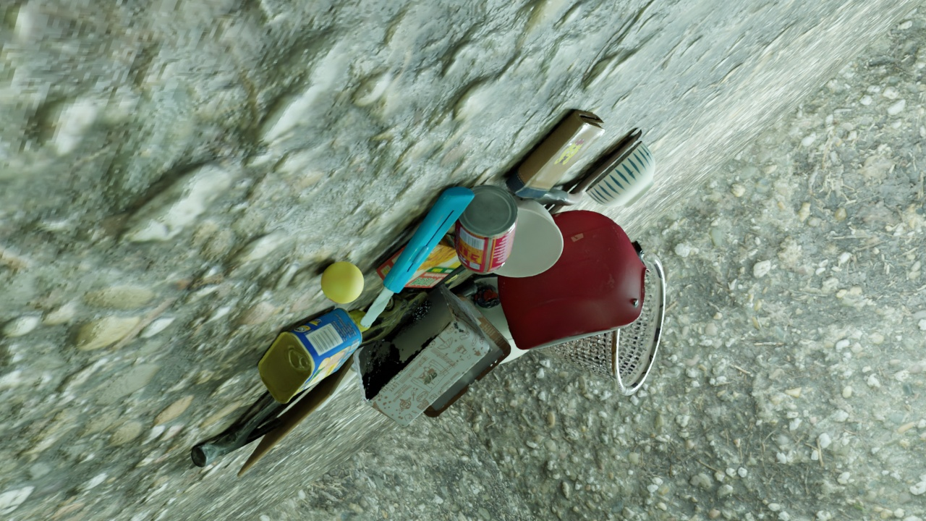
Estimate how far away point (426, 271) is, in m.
0.788
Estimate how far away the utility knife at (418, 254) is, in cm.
70.5
